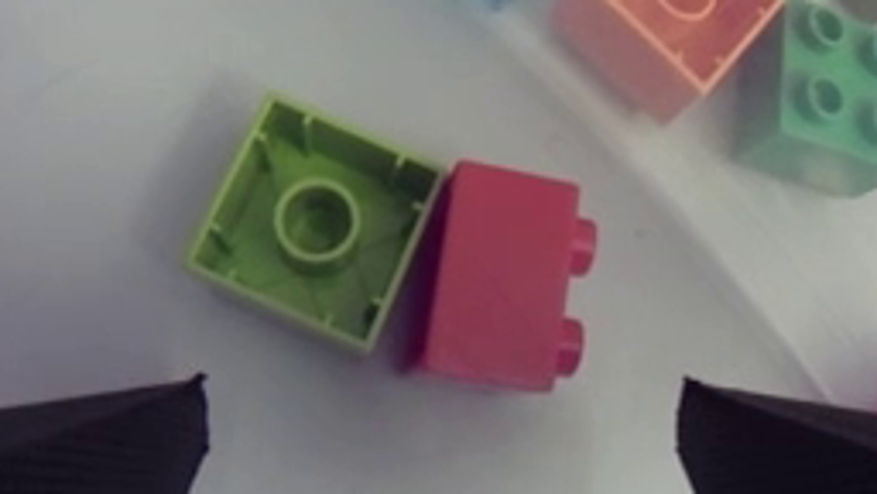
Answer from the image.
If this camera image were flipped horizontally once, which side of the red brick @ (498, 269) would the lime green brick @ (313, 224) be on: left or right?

right

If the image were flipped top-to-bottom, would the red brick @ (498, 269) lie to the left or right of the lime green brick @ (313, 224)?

right

